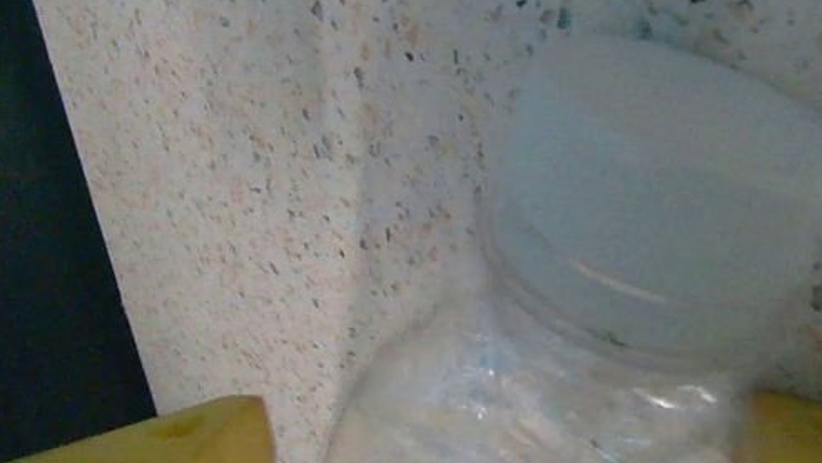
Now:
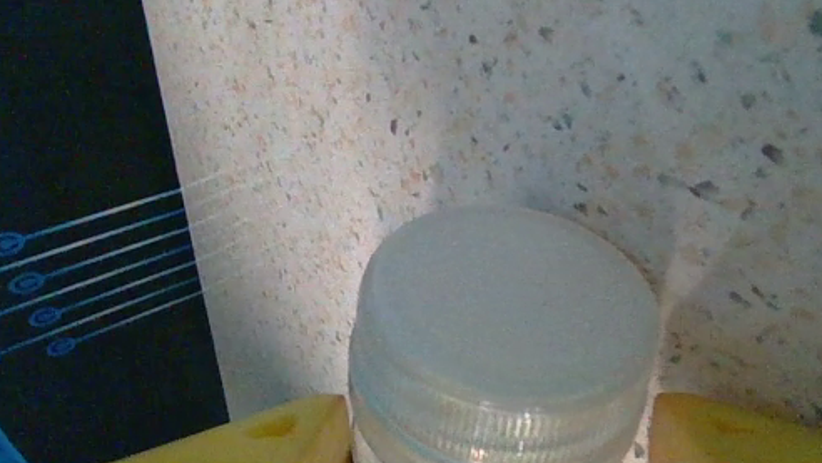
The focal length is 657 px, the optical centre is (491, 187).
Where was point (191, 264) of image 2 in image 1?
out of view
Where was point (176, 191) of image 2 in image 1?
out of view
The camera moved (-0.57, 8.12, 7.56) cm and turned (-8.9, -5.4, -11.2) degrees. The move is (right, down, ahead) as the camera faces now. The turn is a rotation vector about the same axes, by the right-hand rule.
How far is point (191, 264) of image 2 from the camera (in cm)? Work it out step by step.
In image 1: out of view, so can't triangulate
Depth ≈ 45.3 cm
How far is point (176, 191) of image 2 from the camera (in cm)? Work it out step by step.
In image 1: out of view, so can't triangulate
Depth ≈ 40.1 cm
